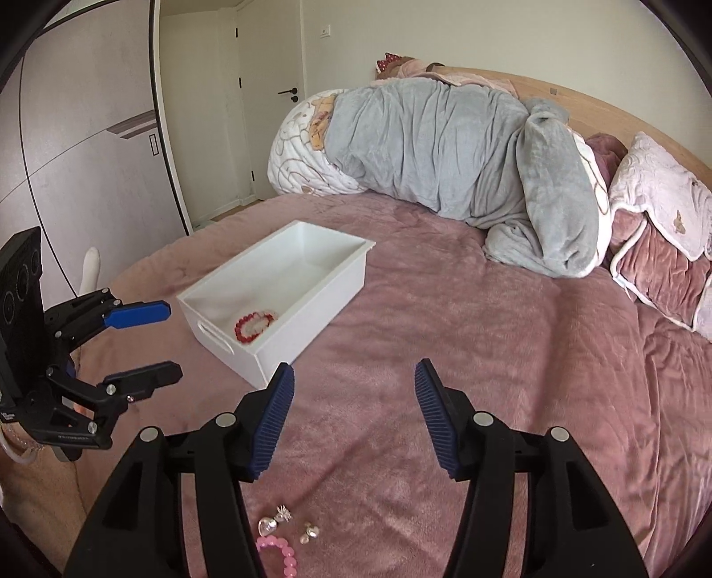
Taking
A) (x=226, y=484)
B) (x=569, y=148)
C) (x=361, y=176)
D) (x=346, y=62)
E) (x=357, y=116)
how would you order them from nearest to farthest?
(x=226, y=484) < (x=569, y=148) < (x=357, y=116) < (x=361, y=176) < (x=346, y=62)

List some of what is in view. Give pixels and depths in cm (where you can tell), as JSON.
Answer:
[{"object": "red bead bracelet", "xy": [249, 326]}, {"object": "door", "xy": [271, 102], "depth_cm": 165.6}, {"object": "grey blanket", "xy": [445, 146], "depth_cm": 62.4}, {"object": "white box", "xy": [311, 293], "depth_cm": 36.2}, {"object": "wardrobe", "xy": [79, 155]}, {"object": "pink bead bracelet", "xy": [282, 545]}]

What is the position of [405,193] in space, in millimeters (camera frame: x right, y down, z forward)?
(144, -298, 751)

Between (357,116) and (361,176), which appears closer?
(357,116)

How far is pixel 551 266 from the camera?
1.526ft

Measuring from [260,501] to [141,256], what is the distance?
69.81 inches

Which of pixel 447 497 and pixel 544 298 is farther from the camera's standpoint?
pixel 544 298

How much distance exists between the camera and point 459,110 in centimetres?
57.9

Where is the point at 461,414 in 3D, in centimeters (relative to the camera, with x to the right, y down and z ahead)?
(3.5, 3.9, 8.0)

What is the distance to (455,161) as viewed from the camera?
0.626 m

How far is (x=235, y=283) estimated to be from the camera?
17.19 inches

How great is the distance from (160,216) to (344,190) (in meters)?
1.321

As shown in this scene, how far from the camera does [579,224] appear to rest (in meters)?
0.387

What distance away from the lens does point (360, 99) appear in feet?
2.288

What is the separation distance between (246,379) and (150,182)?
5.298ft

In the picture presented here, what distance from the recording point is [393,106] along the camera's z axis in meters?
0.652

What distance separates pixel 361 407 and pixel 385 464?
3.16 inches

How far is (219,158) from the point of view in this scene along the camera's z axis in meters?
1.995
